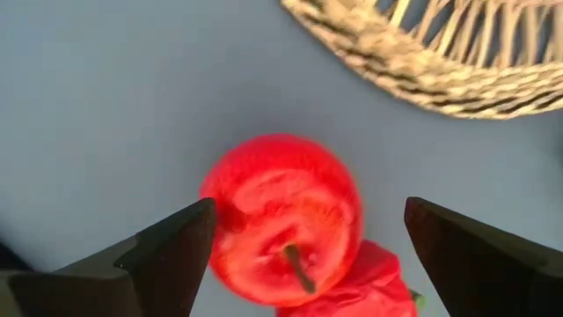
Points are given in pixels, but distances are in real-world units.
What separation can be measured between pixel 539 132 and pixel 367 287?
0.180 m

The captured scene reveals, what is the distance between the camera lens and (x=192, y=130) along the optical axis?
0.527ft

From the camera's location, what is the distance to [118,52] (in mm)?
142

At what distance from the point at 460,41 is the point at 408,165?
82 mm

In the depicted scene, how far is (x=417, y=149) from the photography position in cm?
19.3

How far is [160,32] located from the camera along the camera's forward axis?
0.143 m

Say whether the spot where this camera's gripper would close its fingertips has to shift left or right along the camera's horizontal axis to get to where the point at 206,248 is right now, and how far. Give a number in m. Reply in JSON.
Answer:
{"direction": "left", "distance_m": 0.036}

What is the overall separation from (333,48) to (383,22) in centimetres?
3.0

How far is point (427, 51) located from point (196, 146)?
0.147m

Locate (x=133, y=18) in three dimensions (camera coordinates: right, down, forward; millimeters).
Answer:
(-74, -70, 139)

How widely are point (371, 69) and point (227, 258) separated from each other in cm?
13.2

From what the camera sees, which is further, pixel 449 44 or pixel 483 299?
pixel 449 44

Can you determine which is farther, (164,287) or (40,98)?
(40,98)

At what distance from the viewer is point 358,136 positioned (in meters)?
0.182

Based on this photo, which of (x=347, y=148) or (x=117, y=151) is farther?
(x=347, y=148)

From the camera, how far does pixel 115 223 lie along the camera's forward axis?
0.553 ft

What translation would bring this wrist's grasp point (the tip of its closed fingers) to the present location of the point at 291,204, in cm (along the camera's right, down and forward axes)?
(-0.7, -0.2, 0.5)

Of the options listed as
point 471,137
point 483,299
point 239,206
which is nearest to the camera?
point 483,299

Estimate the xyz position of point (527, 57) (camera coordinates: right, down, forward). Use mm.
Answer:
(157, -67, 182)

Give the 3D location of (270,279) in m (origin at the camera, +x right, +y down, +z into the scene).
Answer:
(-0.006, 0.051, 0.122)

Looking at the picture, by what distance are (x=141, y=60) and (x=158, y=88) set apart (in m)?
0.016

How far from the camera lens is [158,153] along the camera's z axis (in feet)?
0.528

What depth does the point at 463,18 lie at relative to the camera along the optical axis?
0.546 ft

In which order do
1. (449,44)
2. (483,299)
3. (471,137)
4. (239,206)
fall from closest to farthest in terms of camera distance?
(483,299) < (239,206) < (449,44) < (471,137)

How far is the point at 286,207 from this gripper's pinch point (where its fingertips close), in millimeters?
10

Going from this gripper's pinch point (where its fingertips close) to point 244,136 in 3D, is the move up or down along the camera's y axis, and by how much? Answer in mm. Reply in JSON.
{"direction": "up", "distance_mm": 33}

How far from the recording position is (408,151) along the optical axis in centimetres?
19.3
